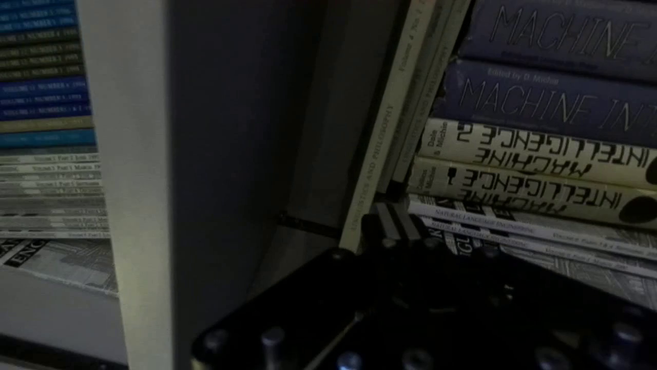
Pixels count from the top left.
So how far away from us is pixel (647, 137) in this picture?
About 214 mm
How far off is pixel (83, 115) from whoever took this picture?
About 233 mm
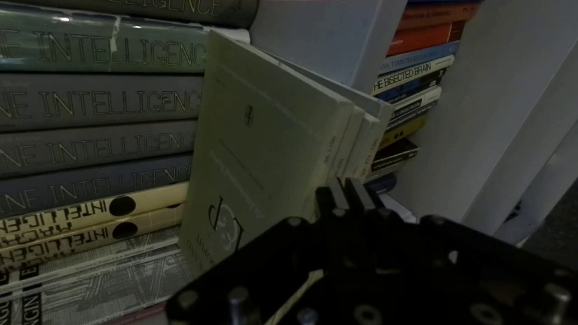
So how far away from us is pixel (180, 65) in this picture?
About 259 mm
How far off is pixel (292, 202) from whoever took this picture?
About 183 mm
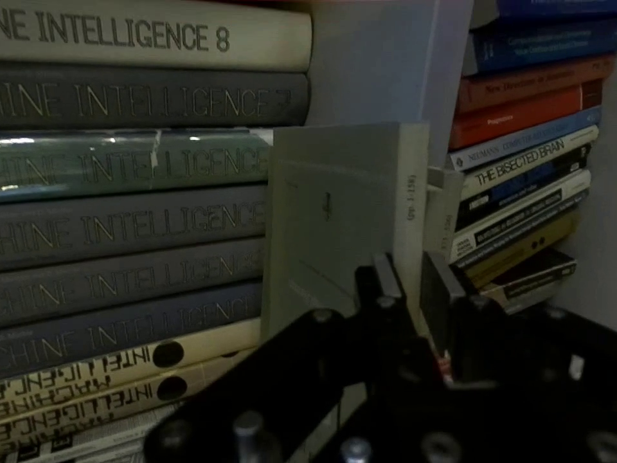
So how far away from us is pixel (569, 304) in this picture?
About 555 mm
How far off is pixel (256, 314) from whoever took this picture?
About 376 mm
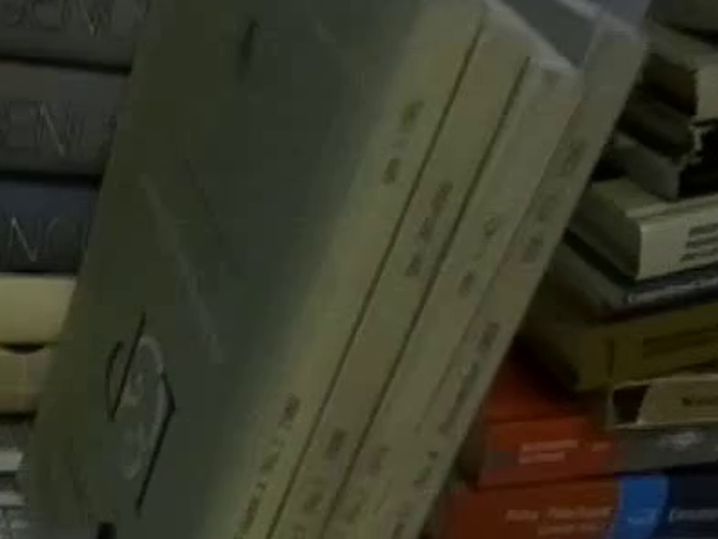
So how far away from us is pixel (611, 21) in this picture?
About 234 mm
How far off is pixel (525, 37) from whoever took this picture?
About 226 mm
